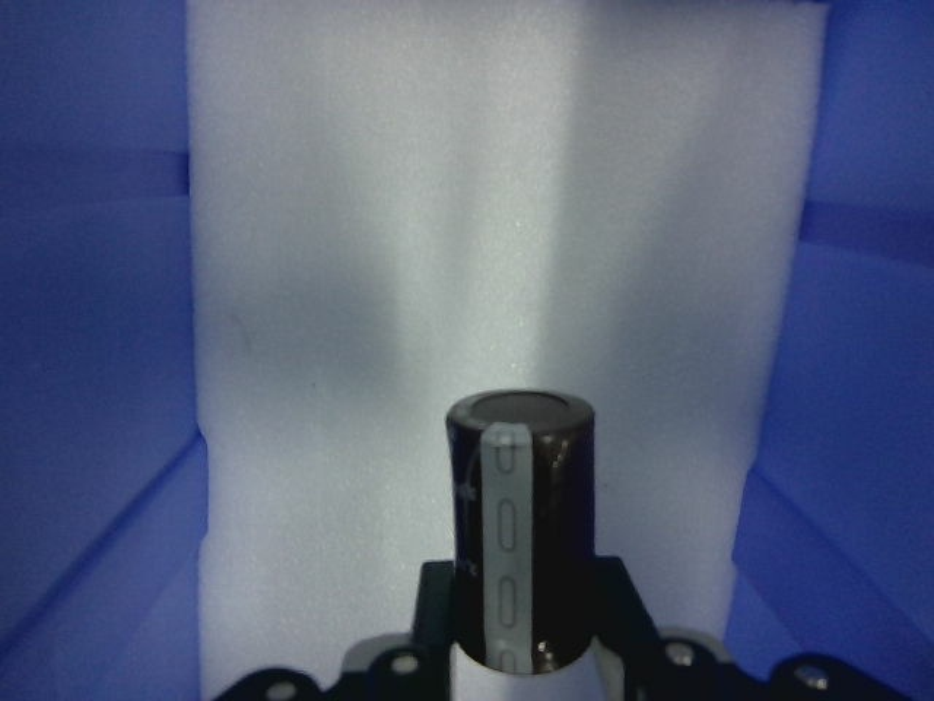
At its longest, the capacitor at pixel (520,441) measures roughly 5.7 cm.
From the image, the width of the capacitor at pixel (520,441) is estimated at 2.8 cm.
